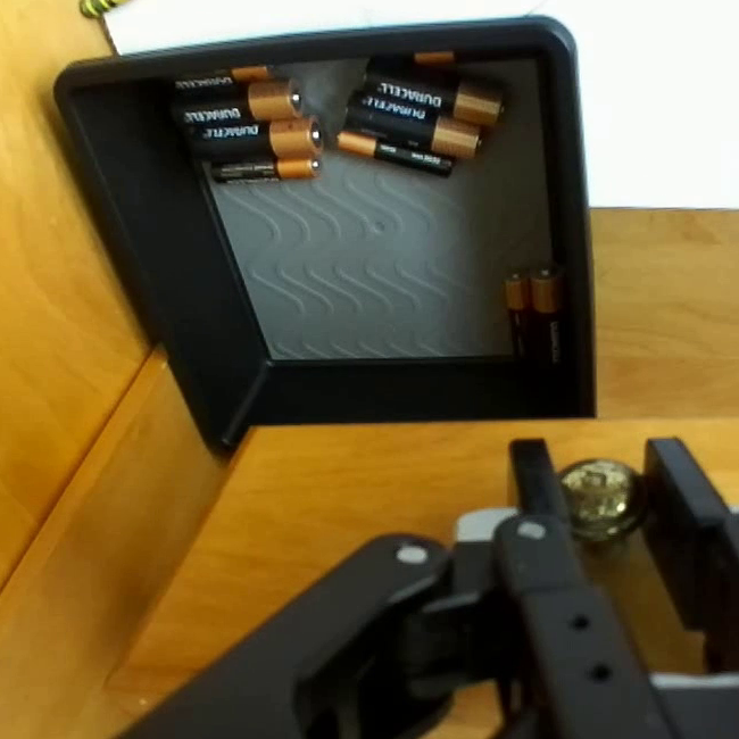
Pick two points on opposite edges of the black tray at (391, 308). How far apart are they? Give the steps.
Actual span ≈ 17.8 cm
Edge pixels: (110, 258), (589, 210)
Span in pixels = √((589 - 110)² + (258 - 210)²) = 481 px
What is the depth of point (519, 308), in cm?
34.1
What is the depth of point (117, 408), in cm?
32.7
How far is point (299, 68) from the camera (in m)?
0.293
